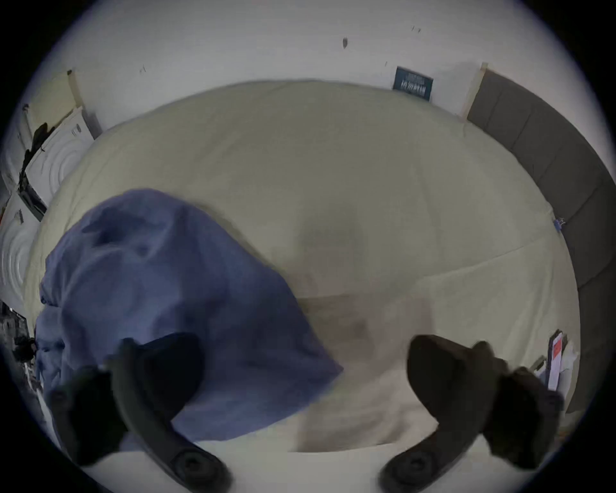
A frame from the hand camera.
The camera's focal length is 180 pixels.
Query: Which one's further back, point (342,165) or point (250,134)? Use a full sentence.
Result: When point (342,165) and point (250,134) are compared by camera distance, the farther is point (250,134).
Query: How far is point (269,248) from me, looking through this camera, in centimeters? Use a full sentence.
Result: The distance between the camera and point (269,248) comes out to 12.6 cm.
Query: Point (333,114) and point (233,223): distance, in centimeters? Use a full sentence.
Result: The vector from point (333,114) to point (233,223) has a length of 26.5 cm.
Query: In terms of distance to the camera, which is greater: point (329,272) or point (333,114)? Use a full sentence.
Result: Depth comparison of point (329,272) and point (333,114): the farther is point (333,114).
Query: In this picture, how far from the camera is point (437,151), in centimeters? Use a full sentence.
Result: From the viewpoint of this photo, point (437,151) is 21.1 cm away.
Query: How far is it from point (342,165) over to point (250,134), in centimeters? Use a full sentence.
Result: Point (342,165) and point (250,134) sit about 14.3 cm from each other.
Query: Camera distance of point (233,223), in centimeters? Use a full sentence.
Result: Point (233,223) sits 13.6 cm from the camera.
